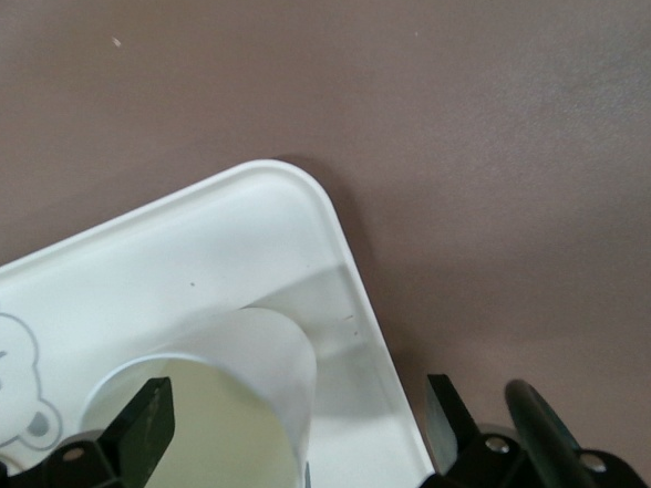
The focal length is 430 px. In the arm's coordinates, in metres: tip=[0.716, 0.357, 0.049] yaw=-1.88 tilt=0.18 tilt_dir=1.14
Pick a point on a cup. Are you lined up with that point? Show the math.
Cup: pixel (248, 370)
Going straight down, the gripper lands at: (298, 382)
Error right in the image ≈ -0.012 m
Error up in the image ≈ 0.013 m
Image right, in the arm's axes = (cos(yaw), sin(yaw)) = (cos(-1.88), sin(-1.88)) = (-0.304, -0.953)
Image up, in the arm's axes = (-sin(yaw), cos(yaw)) = (0.953, -0.304)
Move = error right · image right + error up · image up = -0.012 · (-0.304, -0.953) + 0.013 · (0.953, -0.304) = (0.016, 0.007) m
Target = tip + move = (0.716, 0.357) + (0.016, 0.007) = (0.732, 0.364) m
Length of the move = √(0.016² + 0.007²) = 0.017 m
Lined up (within 0.02 m)? 0.017 < 0.02, so yes
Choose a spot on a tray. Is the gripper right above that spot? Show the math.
Tray: pixel (193, 247)
Going straight down, the gripper lands at: (298, 382)
Error right in the image ≈ -0.064 m
Error up in the image ≈ 0.045 m
Image right, in the arm's axes = (cos(yaw), sin(yaw)) = (cos(-1.88), sin(-1.88)) = (-0.304, -0.953)
Image up, in the arm's axes = (-sin(yaw), cos(yaw)) = (0.953, -0.304)
Move = error right · image right + error up · image up = -0.064 · (-0.304, -0.953) + 0.045 · (0.953, -0.304) = (0.062, 0.047) m
Target = tip + move = (0.716, 0.357) + (0.062, 0.047) = (0.778, 0.404) m
Length of the move = √(0.062² + 0.047²) = 0.078 m
Lined up (within 0.02 m)? 0.078 ≥ 0.02, so no
